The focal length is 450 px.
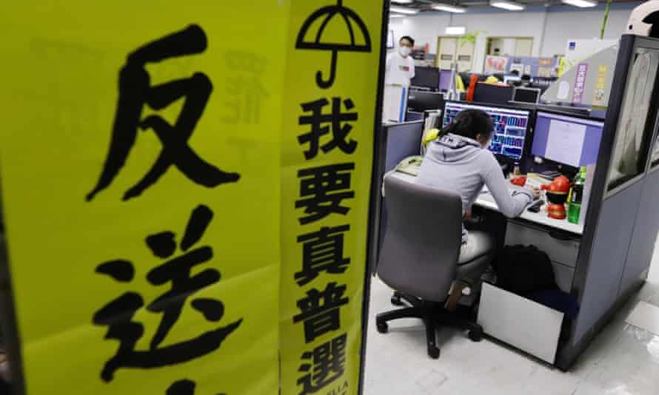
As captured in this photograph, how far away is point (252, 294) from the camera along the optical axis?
56 cm

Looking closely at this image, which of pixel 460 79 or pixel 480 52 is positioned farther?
pixel 480 52

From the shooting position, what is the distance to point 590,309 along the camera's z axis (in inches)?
83.7

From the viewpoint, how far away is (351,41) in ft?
2.09

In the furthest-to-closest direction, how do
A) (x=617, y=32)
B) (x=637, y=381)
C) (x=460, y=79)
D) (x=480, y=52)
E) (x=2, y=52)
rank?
(x=480, y=52), (x=617, y=32), (x=460, y=79), (x=637, y=381), (x=2, y=52)

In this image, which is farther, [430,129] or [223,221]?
[430,129]

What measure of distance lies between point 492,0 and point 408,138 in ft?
27.2

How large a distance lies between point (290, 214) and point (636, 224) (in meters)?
2.42

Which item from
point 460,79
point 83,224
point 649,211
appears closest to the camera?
point 83,224

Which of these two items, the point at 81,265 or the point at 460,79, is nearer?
the point at 81,265

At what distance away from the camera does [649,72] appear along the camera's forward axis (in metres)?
1.99

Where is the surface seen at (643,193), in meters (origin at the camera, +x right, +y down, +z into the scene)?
(1.63, -0.02, 2.35)

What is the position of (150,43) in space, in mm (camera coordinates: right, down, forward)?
(-163, -141, 414)

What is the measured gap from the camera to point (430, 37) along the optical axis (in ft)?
42.2

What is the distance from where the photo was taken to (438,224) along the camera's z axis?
188 centimetres

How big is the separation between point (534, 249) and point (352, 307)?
5.41ft

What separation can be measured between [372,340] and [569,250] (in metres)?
1.02

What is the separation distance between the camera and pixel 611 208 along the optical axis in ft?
6.46

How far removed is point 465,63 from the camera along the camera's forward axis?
12086 mm

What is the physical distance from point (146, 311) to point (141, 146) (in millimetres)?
174

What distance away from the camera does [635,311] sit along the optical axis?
2.60 meters

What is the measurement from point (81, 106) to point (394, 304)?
7.76ft

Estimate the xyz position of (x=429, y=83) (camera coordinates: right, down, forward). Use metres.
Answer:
(1.36, -1.55, 6.18)
